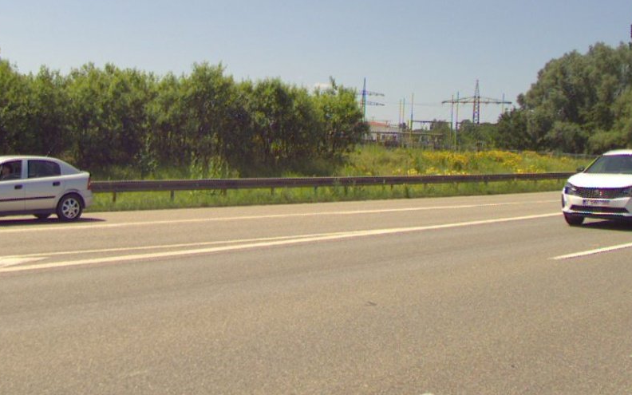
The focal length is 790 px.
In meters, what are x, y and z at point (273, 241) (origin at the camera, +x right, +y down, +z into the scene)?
(-0.75, 0.72, 13.54)

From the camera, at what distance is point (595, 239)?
48.9 ft

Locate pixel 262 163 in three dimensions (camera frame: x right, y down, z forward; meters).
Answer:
(-2.21, -1.34, 32.45)

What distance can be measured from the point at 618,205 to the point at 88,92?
658 inches

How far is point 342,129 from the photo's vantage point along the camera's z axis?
118 ft

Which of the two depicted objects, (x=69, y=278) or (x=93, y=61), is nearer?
(x=69, y=278)

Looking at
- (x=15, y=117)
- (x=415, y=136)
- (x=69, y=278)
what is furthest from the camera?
(x=415, y=136)

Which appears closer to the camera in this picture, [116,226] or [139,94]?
[116,226]

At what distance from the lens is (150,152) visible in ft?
101

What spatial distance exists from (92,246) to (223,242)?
7.31 ft

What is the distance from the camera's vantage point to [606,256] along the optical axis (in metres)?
12.7

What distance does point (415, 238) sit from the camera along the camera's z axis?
48.2 ft

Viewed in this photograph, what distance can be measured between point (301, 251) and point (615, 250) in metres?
4.89

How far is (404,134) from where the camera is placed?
43.7 m

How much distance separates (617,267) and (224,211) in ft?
35.9

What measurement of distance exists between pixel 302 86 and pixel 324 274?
72.0ft

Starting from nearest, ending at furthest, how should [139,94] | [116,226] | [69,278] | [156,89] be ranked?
[69,278], [116,226], [139,94], [156,89]

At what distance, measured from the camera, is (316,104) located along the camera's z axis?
32284 mm

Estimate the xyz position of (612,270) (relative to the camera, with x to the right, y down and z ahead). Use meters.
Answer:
(3.77, 0.89, 11.30)

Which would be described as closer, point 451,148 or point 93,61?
point 93,61

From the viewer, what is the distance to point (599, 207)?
706 inches

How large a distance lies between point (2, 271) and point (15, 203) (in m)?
6.92

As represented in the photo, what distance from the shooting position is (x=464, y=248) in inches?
520
